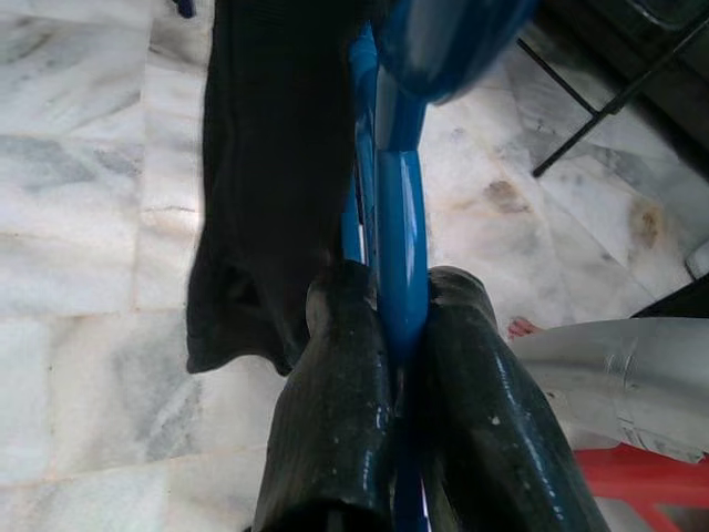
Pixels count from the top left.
Input: How far does the camera sit from the spot at pixel (41, 247)?
Output: 77.9 cm
Input: Is it more than 4 cm from the camera to the spot at pixel (451, 280)?
Output: Yes
Input: Could you estimate how far the spot at pixel (106, 360) is from the camera?
Output: 73.6 cm
